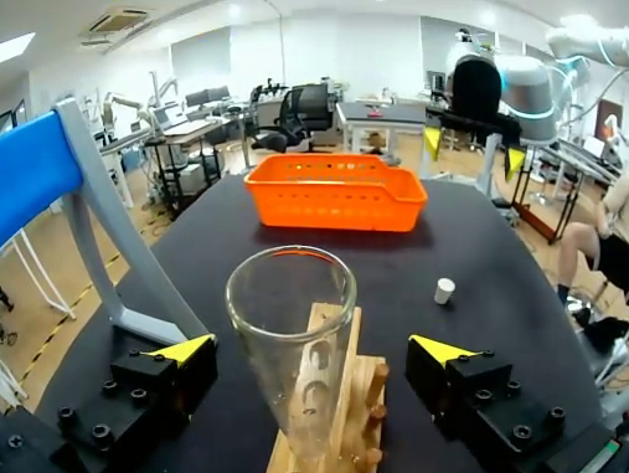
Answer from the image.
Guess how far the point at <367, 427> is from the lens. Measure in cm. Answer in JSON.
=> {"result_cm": 14.6}
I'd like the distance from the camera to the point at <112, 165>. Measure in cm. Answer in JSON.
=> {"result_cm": 286.5}
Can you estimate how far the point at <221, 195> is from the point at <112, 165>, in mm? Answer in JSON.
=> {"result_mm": 3641}
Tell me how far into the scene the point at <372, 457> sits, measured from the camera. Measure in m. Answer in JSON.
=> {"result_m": 0.105}
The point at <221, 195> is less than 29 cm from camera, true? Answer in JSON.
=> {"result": false}
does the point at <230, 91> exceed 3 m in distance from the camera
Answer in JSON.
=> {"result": true}
